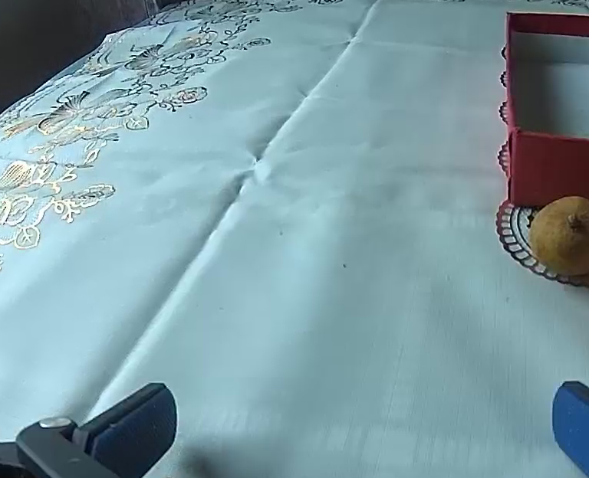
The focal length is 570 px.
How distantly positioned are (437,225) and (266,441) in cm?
11.3

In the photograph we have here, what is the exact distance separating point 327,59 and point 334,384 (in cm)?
29.0

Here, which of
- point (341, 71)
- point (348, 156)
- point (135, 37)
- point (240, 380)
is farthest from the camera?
point (135, 37)

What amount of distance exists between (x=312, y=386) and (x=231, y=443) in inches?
1.19

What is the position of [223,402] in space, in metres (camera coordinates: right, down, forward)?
(-0.022, 0.049, 0.169)

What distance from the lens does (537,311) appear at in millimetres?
177

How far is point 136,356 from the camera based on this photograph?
0.191m

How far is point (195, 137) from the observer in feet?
1.067

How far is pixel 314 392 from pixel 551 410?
70 mm

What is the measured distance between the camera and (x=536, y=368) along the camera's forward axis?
0.158m

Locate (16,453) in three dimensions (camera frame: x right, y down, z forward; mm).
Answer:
(-52, 39, 91)

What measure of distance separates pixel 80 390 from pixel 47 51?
725 millimetres

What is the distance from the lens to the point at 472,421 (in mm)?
148

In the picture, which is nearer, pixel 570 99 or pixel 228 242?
pixel 228 242

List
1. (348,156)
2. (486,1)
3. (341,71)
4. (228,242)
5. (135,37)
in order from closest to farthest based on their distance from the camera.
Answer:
(228,242) → (348,156) → (341,71) → (486,1) → (135,37)

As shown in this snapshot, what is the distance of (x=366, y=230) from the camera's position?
22.8 centimetres

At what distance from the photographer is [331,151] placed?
285 millimetres

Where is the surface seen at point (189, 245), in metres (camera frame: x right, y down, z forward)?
(-0.044, 0.003, 0.240)

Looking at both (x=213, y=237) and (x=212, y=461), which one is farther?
(x=213, y=237)

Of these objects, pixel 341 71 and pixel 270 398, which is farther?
pixel 341 71

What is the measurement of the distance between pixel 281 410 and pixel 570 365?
89 millimetres

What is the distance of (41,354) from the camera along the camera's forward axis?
0.199 metres

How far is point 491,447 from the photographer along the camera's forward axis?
140 mm
